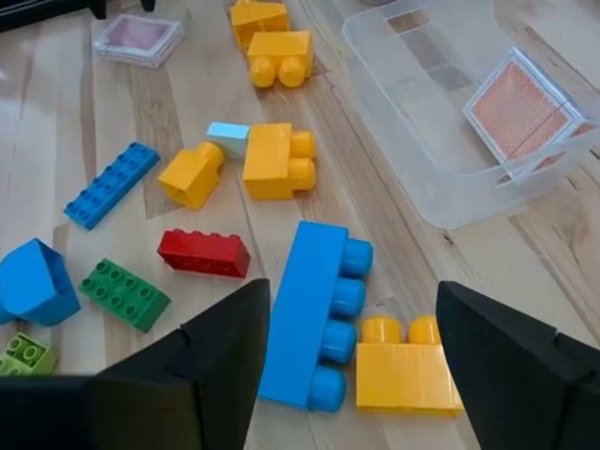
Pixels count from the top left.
Check: the long blue brick at x=316, y=313 nearer than 0.6 m to camera?
Yep.
Which one's nearer, pixel x=456, y=346 or the yellow brick at x=405, y=368?
Pixel x=456, y=346.
what's the real distance the long blue brick at x=316, y=313 to the yellow brick at x=405, y=368
0.067 m.
For this photo, is pixel x=476, y=380 or pixel x=60, y=320 closer to the camera?
Pixel x=476, y=380.
How far from pixel x=476, y=380 is pixel x=456, y=346?
0.010 m.
Answer this for the image: pixel x=526, y=308 closer to the camera than pixel x=284, y=249?
Yep.
